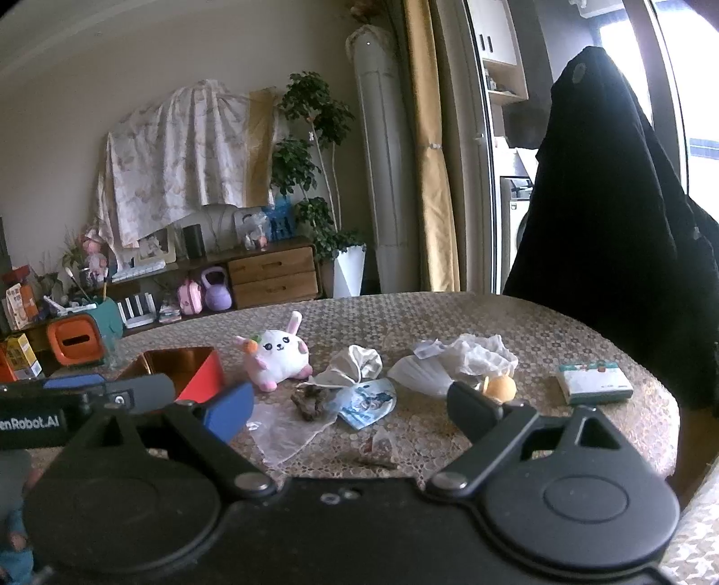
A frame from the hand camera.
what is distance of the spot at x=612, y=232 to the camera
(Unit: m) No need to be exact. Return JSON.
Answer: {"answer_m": 0.62}
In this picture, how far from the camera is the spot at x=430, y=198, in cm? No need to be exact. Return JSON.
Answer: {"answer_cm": 173}
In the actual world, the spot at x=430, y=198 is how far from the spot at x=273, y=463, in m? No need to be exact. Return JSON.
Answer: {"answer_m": 1.65}
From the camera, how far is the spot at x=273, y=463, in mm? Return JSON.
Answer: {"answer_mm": 373}
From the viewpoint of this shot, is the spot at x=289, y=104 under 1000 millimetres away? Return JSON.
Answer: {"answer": false}
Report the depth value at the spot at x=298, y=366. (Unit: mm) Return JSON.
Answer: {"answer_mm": 548}
